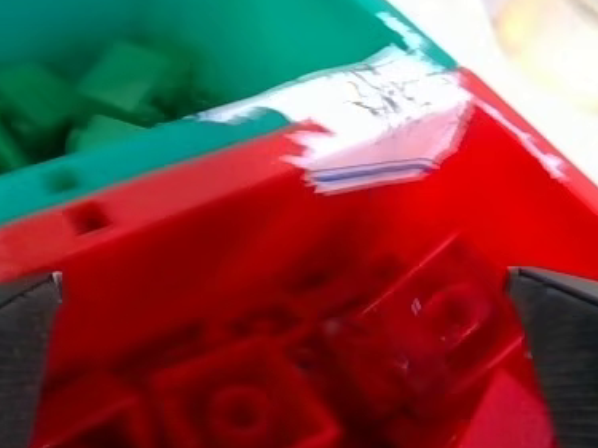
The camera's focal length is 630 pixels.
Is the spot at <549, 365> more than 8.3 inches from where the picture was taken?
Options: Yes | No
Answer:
No
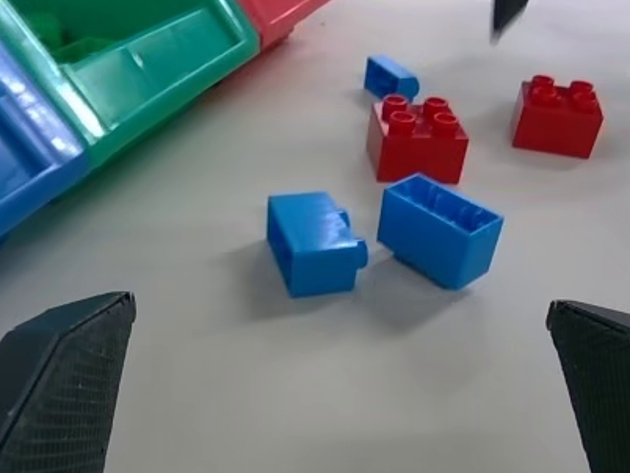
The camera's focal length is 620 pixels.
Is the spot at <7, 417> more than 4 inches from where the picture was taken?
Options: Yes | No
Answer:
No
